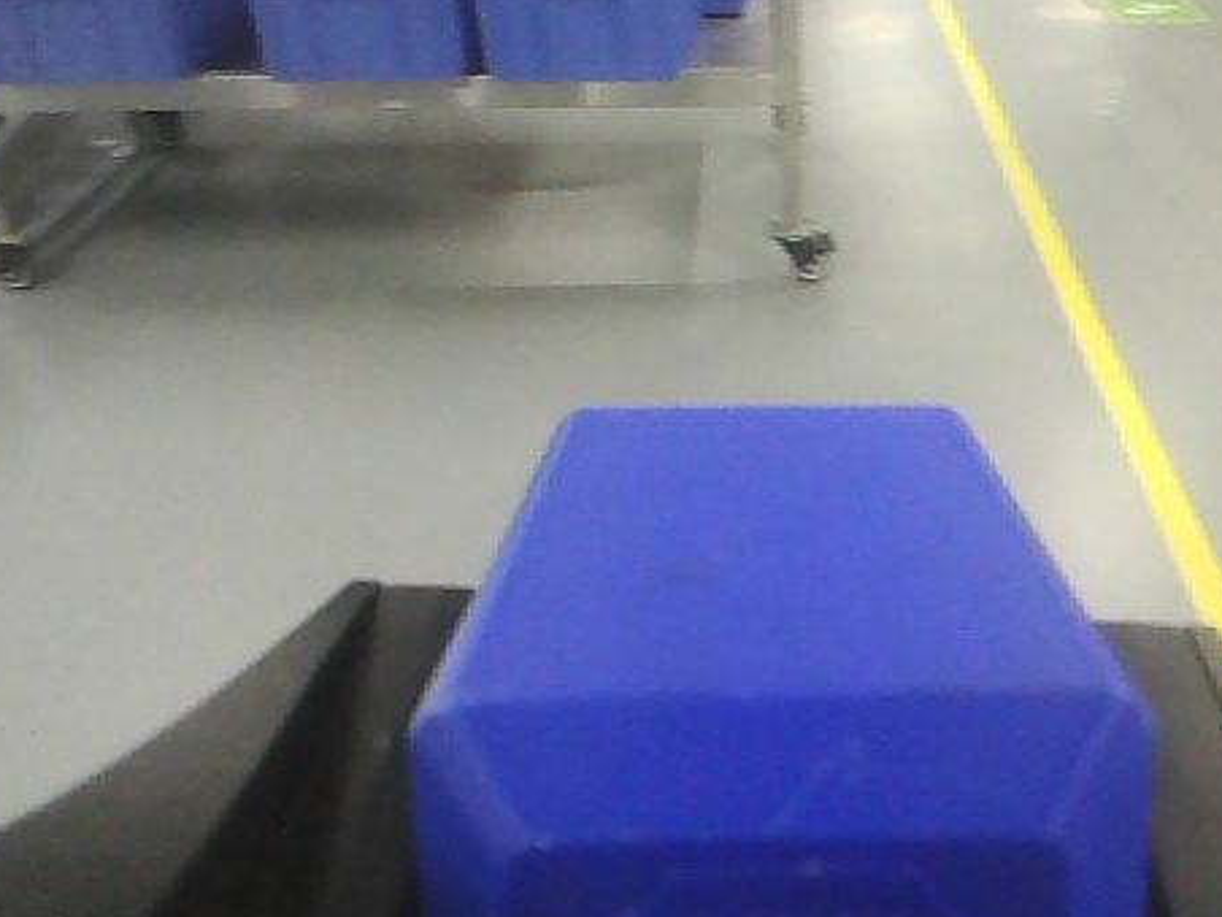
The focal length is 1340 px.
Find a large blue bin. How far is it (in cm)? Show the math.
Position in the image: (779, 739)
Endpoints: (414, 764), (1150, 764)
Span in pixels = 1150 - 414 = 736 px
Actual span ≈ 4.3 cm
Distance from the camera = focal length × actual span / span in pixels = 1340 × 4.3 / 736 = 7.8 cm
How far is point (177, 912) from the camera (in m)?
0.072
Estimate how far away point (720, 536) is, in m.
0.102
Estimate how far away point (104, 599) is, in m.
1.661
